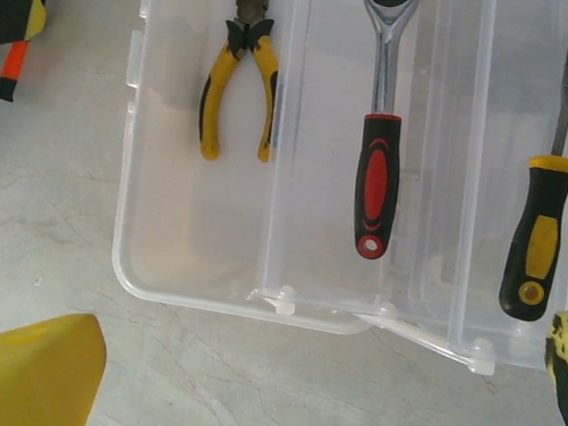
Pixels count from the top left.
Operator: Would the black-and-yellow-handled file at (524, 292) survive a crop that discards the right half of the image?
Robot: no
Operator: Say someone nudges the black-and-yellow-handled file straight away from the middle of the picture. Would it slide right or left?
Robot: right
